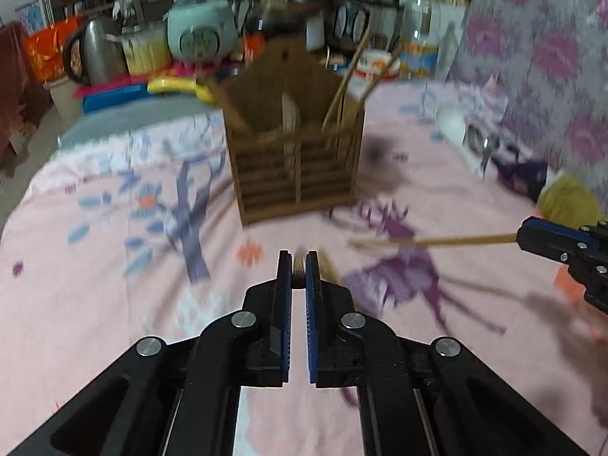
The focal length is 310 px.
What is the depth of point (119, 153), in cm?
46.5
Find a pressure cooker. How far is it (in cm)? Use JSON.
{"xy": [361, 0], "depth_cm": 78.8}
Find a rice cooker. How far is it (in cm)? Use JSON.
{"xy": [202, 24], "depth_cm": 74.2}
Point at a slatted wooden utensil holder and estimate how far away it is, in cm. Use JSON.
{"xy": [290, 167], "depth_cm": 32.7}
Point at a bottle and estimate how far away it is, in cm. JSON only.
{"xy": [422, 44], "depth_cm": 67.7}
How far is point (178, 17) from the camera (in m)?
0.74
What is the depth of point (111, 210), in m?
0.37
